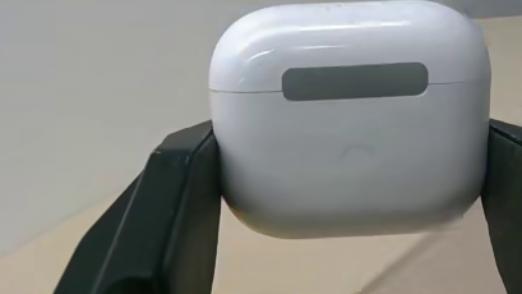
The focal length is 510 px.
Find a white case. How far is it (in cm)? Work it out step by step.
Location: (352, 106)
Endpoints: (213, 124), (488, 113)
Size in the image = √((488 − 213)² + (124 − 113)²) = 275 px
True size ≈ 4.7 cm
Depth = focal length × true size ÷ size in the image = 510 × 4.7 ÷ 275 = 8.7 cm
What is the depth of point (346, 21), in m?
0.085
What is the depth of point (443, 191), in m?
0.085
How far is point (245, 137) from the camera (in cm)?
8.5
